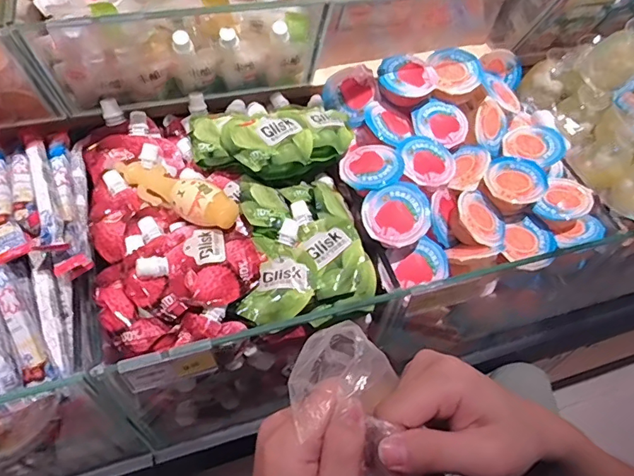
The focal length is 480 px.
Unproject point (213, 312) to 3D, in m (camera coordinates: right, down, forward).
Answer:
(-0.100, 0.072, 0.465)

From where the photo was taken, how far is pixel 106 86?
538 mm

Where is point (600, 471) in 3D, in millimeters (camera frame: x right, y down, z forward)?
(197, 162, 328)

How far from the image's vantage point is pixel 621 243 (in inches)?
23.50

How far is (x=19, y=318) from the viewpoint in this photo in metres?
0.449

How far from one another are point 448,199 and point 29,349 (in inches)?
18.62

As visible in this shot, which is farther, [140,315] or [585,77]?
[585,77]

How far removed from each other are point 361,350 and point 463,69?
0.492 meters

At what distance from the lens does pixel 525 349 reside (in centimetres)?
80.2

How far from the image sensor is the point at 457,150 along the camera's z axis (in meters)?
0.617

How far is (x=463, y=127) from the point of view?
2.022ft

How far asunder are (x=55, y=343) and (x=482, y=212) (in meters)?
0.480

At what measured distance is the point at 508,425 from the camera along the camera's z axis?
0.857 feet

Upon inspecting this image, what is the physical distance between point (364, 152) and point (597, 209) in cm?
31.8

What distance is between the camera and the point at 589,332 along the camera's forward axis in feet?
2.842

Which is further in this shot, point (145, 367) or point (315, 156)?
point (315, 156)

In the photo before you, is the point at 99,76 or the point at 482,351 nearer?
the point at 99,76

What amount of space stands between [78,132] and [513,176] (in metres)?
0.531

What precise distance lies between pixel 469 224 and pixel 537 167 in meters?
0.132

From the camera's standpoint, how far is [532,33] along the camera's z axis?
2.369 feet

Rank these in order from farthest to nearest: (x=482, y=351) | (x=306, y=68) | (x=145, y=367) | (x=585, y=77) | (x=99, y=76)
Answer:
(x=482, y=351) → (x=585, y=77) → (x=306, y=68) → (x=99, y=76) → (x=145, y=367)

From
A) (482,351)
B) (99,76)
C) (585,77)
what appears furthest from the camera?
(482,351)

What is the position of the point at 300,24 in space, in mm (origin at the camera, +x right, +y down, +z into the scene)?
(-18, -239, 537)
